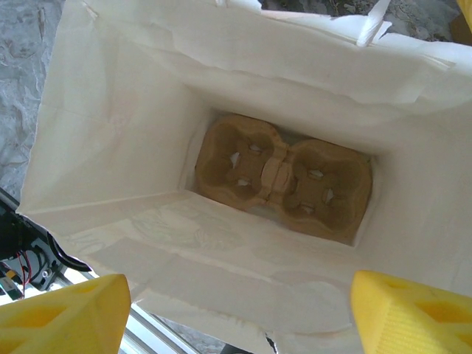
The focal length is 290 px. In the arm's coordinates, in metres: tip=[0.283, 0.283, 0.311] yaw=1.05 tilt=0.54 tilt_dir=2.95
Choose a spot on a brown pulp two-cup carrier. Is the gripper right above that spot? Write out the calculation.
Brown pulp two-cup carrier: pixel (284, 181)
Where the gripper would land: (279, 221)
Offset right in the picture ≈ 0.007 m
Offset up in the picture ≈ 0.046 m
Picture right, in the arm's axes = (cos(yaw), sin(yaw)) = (cos(1.05), sin(1.05)) = (0.498, 0.867)
Picture up, in the arm's axes = (-sin(yaw), cos(yaw)) = (-0.867, 0.498)
Move = offset right · picture right + offset up · picture up = 0.007 · (0.498, 0.867) + 0.046 · (-0.867, 0.498) = (-0.036, 0.029) m
Goal = tip + move = (0.283, 0.283) + (-0.036, 0.029) = (0.247, 0.312) m
Length of the move = √((-0.036)² + 0.029²) = 0.046 m
Lined up (within 0.02 m)? 0.046 ≥ 0.02, so no
